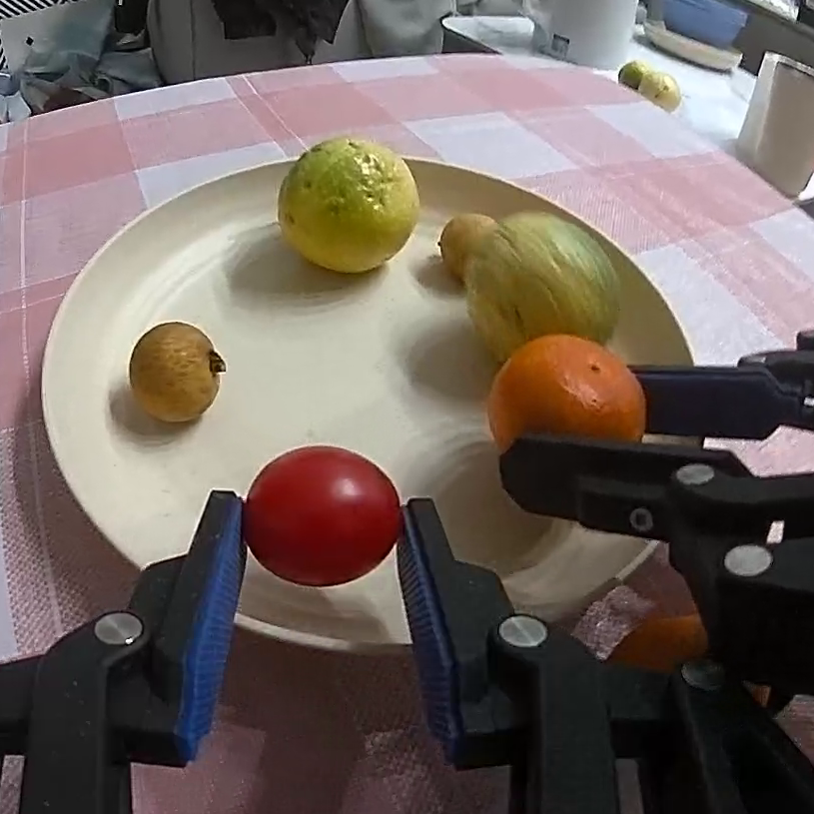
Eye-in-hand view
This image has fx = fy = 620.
The estimated distance from the cream plate @ (317,369) to the red tomato @ (322,515) is 88 millimetres.
The span of the red tomato from edge to edge is 30 millimetres.
Measured from the camera, the cream plate is 193 millimetres away.
